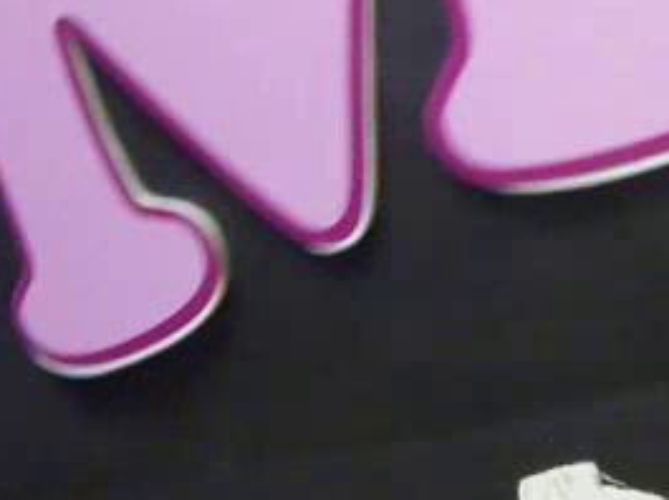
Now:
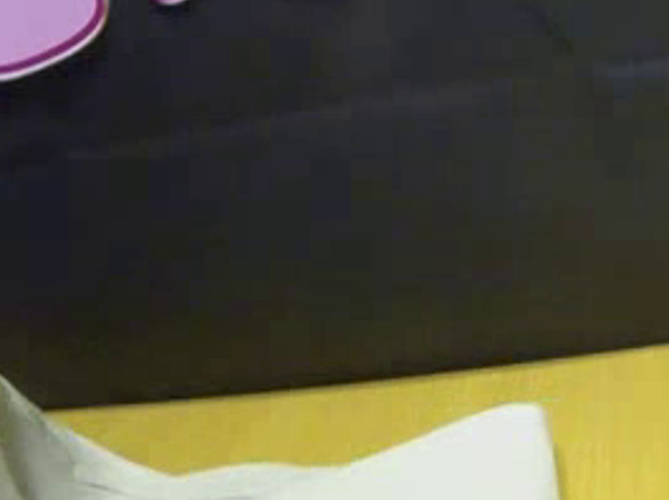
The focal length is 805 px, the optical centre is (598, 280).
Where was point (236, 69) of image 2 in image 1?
[468, 343]
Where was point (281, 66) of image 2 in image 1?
[546, 336]
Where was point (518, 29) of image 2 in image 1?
out of view
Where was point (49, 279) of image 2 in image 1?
out of view
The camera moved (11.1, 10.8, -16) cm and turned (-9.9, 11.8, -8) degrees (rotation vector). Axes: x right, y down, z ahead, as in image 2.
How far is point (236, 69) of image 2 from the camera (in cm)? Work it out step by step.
In image 1: (468, 343)
Lens distortion: too large to triangulate
Depth by eye ≈ 42.5 cm
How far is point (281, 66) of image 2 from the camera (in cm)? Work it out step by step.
In image 1: (546, 336)
Lens distortion: too large to triangulate
Depth by eye ≈ 42.7 cm
